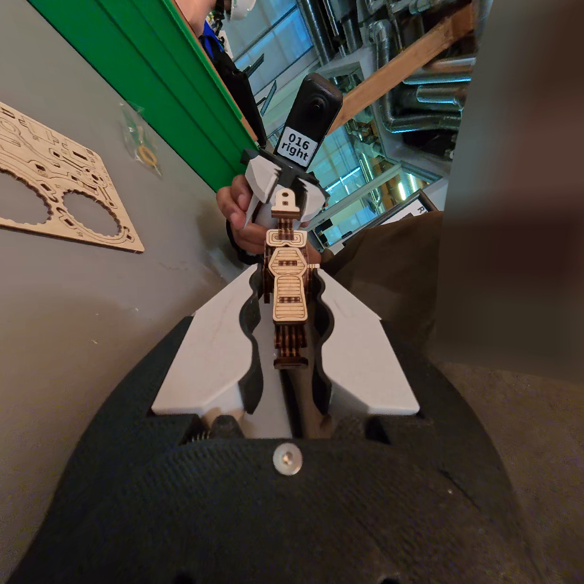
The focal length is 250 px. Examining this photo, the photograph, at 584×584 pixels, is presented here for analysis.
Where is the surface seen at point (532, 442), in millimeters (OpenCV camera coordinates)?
(169, 106, 172)

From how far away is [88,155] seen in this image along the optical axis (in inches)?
7.13

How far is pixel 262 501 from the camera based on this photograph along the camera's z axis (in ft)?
0.14

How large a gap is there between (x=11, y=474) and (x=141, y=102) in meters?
0.38

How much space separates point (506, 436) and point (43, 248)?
0.31 metres

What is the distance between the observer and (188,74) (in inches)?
11.30

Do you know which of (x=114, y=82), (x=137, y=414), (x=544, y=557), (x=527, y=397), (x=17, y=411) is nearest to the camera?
(x=137, y=414)

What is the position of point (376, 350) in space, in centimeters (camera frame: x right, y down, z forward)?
(2.8, 1.9, 8.0)

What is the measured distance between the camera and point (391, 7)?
2803mm

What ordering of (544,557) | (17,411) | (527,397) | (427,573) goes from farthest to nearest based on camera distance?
1. (527,397)
2. (544,557)
3. (17,411)
4. (427,573)

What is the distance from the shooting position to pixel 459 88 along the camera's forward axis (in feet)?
7.09

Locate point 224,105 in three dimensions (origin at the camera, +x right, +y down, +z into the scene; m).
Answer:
(-0.088, -0.245, 0.322)

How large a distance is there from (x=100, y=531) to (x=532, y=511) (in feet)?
0.79

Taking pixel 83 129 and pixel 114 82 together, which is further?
pixel 114 82

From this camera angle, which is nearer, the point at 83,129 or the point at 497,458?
the point at 497,458

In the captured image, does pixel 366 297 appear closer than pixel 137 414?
No

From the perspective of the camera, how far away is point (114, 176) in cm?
20.0

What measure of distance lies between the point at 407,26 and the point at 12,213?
447.1 cm

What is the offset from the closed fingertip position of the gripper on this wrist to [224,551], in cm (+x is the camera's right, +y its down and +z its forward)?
(-1.1, 5.6, -11.4)

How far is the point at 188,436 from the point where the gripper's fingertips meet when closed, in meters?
0.11

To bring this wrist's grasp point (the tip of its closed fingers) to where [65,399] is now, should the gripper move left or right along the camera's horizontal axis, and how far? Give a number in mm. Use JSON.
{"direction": "left", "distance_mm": 90}

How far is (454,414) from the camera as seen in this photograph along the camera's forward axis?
6.2 cm

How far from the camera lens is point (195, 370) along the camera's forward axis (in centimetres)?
7.3

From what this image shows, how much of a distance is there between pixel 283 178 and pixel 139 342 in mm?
205

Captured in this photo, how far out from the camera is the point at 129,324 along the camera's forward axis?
139mm

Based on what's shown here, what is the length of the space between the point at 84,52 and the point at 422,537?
1.412 feet

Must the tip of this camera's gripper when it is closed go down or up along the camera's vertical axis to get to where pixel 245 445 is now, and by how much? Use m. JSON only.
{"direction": "down", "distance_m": 0.047}
